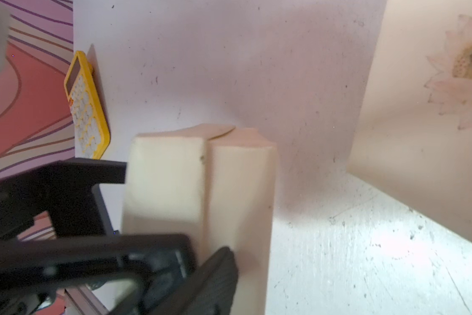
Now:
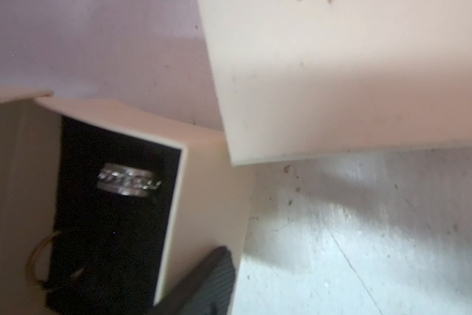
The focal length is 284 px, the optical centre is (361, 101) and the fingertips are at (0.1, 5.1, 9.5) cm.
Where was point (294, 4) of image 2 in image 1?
[435, 115]
